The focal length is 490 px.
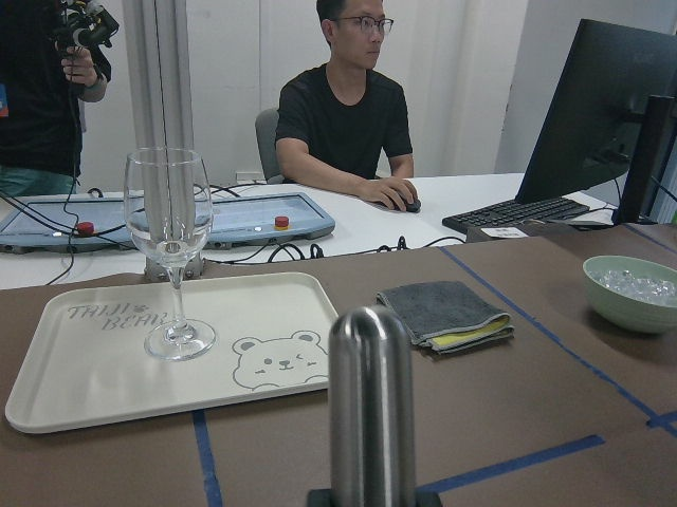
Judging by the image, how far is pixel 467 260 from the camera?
2.443 feet

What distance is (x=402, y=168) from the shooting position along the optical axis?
1.509 metres

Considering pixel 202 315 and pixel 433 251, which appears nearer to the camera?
pixel 202 315

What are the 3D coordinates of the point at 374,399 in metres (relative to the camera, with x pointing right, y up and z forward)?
(0.009, -0.036, 0.125)

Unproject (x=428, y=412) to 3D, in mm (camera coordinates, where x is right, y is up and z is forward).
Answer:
(81, -140, 442)

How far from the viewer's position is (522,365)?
0.513 metres

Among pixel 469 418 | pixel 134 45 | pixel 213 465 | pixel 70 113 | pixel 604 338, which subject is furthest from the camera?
pixel 70 113

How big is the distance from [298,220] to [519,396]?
2.238 ft

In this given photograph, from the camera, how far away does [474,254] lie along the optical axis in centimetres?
76.7

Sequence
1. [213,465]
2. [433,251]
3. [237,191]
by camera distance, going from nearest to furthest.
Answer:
[213,465]
[433,251]
[237,191]

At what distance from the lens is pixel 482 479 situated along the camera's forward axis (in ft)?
1.242

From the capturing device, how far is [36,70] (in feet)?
4.175

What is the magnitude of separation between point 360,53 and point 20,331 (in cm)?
106.8

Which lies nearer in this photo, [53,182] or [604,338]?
[604,338]

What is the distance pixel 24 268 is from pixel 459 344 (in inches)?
29.39

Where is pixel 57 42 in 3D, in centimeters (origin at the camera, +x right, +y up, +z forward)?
(-64.0, 48.7, 111.4)

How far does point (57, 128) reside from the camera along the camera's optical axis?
135.0cm

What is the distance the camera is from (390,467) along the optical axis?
0.122 m

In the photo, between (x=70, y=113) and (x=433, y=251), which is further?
(x=70, y=113)

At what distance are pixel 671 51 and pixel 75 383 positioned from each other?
3.881 feet

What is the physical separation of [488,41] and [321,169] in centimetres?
134.6

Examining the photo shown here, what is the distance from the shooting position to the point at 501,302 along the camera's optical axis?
632 millimetres

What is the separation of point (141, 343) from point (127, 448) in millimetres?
139
